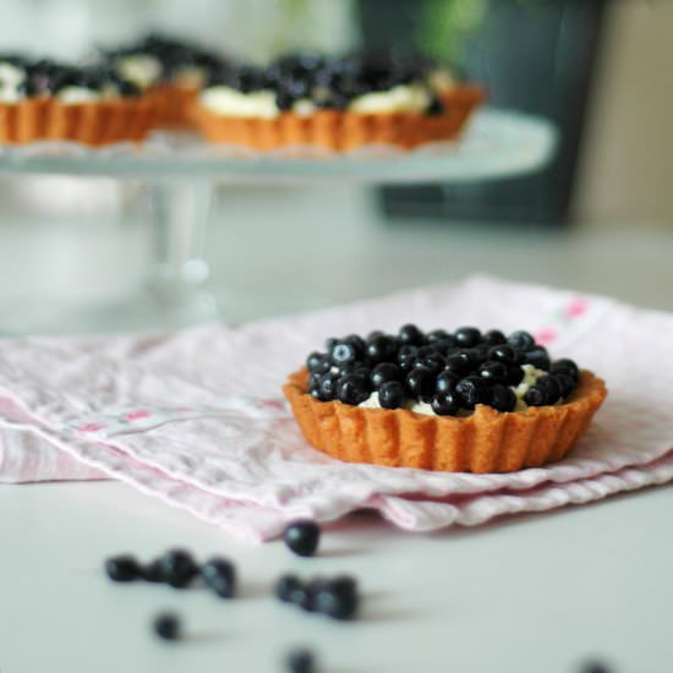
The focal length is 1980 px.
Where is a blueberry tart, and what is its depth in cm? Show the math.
Position in the image: (443, 400)
Edge pixels: (286, 395), (600, 405)
Size in pixels = √((600 - 286)² + (405 - 395)²) = 314 px
Real size ≈ 9.2 cm
Distance from the camera = focal length · real size / size in pixels = 1980 · 9.2 / 314 = 58.0 cm
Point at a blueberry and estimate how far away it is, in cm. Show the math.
Position in the image: (338, 598)
Edge pixels: (315, 605), (356, 594)
Size in pixels = √((356 - 315)² + (605 - 594)²) = 42 px
Real size ≈ 1.1 cm
Distance from the camera = focal length · real size / size in pixels = 1980 · 1.1 / 42 = 51.9 cm
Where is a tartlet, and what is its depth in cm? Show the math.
Position in the image: (453, 428)
Edge pixels: (299, 426), (592, 416)
Size in pixels = √((592 - 299)² + (426 - 416)²) = 293 px
Real size ≈ 8.6 cm
Distance from the camera = focal length · real size / size in pixels = 1980 · 8.6 / 293 = 58.1 cm
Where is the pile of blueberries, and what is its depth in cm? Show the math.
Position in the image: (438, 368)
Edge pixels: (308, 368), (578, 371)
Size in pixels = √((578 - 308)² + (371 - 368)²) = 270 px
Real size ≈ 8.0 cm
Distance from the camera = focal length · real size / size in pixels = 1980 · 8.0 / 270 = 58.7 cm
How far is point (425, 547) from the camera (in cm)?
55.4
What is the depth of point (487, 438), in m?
0.571
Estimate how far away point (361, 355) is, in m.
0.602
